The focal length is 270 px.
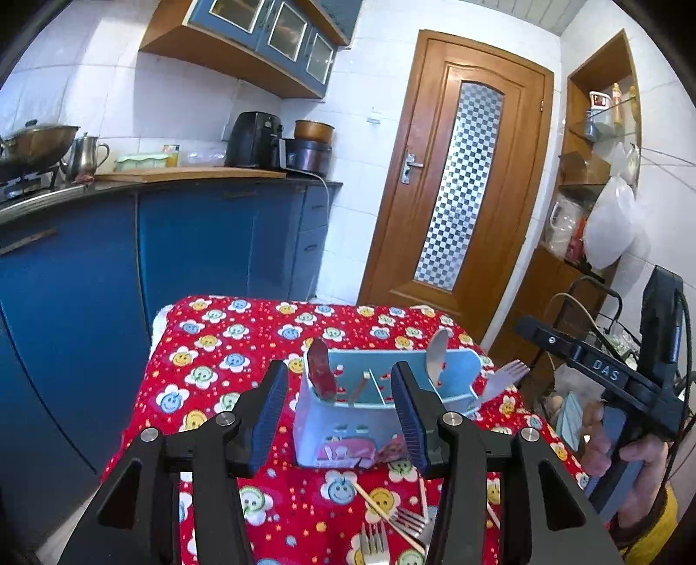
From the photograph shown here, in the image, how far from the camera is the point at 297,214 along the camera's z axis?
3.948ft

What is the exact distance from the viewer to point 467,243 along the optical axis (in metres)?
1.409

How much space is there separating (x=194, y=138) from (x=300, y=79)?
61.5cm

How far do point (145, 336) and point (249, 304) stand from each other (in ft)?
1.265

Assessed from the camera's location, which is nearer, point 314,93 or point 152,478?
point 152,478

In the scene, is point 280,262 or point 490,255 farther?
point 490,255

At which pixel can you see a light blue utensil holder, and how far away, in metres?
[348,430], 0.198 metres

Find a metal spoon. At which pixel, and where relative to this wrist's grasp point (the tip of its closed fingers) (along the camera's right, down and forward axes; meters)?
(436, 354), offset (0.093, 0.021, 0.119)

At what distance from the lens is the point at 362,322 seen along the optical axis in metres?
0.500

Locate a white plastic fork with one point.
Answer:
[500, 383]

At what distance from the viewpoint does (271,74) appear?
36.95 inches

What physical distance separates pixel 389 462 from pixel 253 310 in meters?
0.334

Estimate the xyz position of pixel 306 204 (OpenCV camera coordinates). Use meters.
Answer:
(-0.173, -0.446, 1.225)

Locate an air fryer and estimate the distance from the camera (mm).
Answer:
(255, 139), 976 mm

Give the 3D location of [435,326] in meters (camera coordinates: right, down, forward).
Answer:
(0.200, 0.061, 0.549)

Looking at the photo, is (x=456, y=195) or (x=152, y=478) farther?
(x=456, y=195)

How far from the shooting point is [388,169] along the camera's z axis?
54.93 inches

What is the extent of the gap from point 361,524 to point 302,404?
0.129 meters

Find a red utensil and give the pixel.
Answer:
(321, 370)

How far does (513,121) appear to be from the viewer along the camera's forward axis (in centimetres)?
103.7

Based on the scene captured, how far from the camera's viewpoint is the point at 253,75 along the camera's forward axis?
94.2cm

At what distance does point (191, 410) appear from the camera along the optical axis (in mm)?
245

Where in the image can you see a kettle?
(85, 157)
